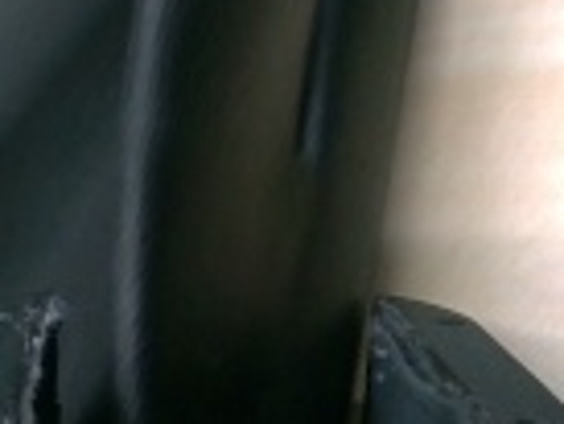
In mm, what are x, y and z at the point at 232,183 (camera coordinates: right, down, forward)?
(-5, -3, 85)

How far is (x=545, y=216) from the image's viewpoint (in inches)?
4.79

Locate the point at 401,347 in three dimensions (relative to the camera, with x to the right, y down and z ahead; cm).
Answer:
(1.1, 1.3, 8.8)

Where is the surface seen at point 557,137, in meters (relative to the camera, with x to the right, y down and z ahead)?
(0.035, -0.009, 0.127)

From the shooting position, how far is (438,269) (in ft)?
0.399

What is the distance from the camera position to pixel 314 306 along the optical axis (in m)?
0.093

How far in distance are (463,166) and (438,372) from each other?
5.3 centimetres

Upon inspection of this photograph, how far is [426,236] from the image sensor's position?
127mm

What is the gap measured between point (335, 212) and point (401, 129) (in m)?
0.043

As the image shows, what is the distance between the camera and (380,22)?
0.110 m

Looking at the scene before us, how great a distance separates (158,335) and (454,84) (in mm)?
77

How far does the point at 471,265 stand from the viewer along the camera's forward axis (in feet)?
0.401

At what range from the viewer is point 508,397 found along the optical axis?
3.02 inches

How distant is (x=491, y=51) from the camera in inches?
5.43

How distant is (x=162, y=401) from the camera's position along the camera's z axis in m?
0.076

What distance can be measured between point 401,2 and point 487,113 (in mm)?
21
